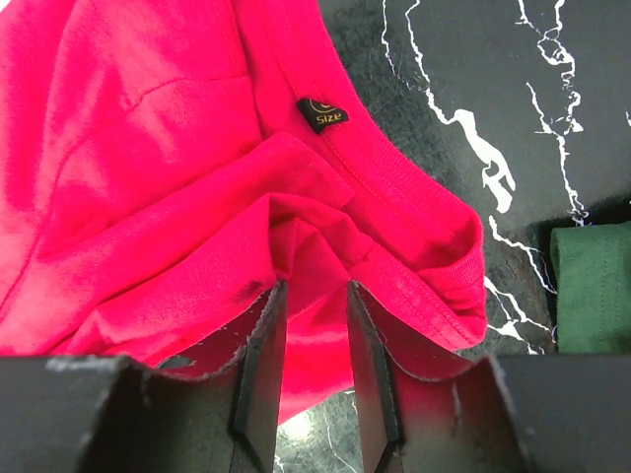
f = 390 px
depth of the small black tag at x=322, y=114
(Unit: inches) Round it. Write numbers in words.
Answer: six inches
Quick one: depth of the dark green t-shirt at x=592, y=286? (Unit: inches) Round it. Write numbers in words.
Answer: seven inches
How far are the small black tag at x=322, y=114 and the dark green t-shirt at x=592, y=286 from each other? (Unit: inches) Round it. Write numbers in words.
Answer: six inches
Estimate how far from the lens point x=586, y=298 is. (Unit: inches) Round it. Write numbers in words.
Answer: seven inches
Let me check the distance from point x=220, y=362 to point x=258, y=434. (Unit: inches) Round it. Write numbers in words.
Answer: one inch
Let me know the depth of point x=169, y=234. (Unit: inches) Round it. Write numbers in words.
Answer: six inches
